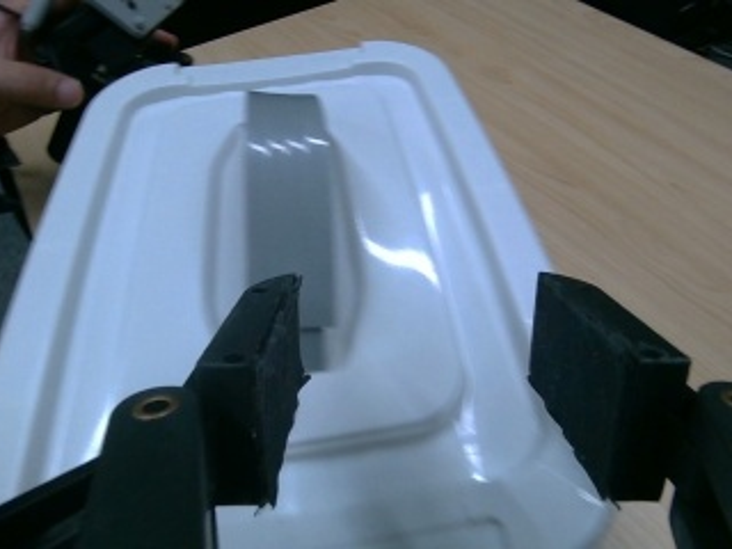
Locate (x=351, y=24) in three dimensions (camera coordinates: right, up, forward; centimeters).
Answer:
(-1.6, 27.5, 54.3)

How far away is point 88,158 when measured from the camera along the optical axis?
0.918 ft

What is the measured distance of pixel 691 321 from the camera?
0.29 meters

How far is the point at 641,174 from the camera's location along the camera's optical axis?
37.5 cm

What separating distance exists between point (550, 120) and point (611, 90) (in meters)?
0.08

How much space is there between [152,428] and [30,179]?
1.392 feet

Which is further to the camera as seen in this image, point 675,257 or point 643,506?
point 675,257

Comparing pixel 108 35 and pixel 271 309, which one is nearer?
pixel 271 309

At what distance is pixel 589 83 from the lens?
1.494 ft

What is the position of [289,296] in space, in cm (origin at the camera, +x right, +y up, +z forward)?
(-1.4, -0.4, 9.3)

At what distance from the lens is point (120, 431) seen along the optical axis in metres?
0.06

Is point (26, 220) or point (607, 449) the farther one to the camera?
point (26, 220)

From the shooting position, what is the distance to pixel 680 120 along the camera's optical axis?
416 mm

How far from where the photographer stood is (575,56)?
486 millimetres

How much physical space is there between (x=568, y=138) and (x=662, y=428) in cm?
38.2

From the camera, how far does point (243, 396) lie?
70 mm

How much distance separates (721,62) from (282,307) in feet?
6.10
